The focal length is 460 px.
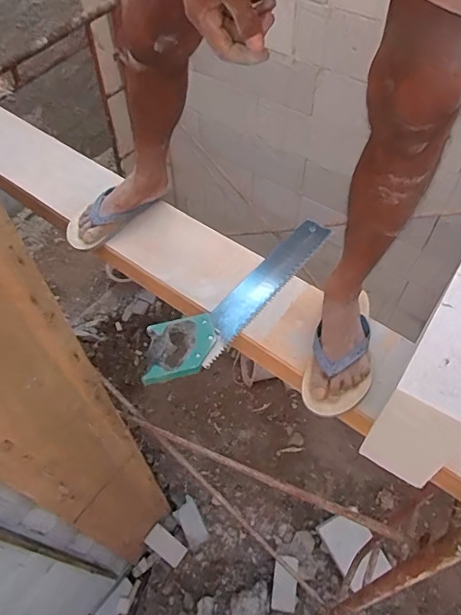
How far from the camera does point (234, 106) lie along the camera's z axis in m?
2.06

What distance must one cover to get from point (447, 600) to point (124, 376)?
1.95m

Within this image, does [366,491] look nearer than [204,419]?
Yes

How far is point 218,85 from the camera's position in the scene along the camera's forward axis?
2.02 m

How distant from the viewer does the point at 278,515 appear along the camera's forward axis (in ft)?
7.18

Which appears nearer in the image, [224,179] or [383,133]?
[383,133]

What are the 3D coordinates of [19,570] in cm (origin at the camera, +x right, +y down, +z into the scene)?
(-59.4, 73.9, 130.3)

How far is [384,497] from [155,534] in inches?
42.88

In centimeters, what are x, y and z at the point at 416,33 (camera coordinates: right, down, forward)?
(15.5, -22.8, 38.6)

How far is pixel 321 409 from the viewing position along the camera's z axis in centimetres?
75.2

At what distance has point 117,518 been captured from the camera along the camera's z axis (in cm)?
172.7

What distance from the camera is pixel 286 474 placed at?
2.33 m

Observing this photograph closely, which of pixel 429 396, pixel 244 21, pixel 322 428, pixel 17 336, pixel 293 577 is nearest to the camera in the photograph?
pixel 244 21

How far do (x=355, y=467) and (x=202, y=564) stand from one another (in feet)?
2.83

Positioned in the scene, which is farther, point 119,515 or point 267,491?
point 267,491

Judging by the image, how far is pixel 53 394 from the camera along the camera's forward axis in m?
1.01

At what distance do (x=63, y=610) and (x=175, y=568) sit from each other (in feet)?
1.75

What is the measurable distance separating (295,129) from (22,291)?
1.52 metres

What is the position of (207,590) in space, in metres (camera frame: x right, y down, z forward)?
(-0.101, 1.229, 2.010)

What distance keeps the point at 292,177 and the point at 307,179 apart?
0.245 feet

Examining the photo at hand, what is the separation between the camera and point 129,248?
990mm

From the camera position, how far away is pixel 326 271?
2.02 meters

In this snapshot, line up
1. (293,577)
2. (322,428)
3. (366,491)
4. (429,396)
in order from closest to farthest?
(429,396) < (293,577) < (366,491) < (322,428)
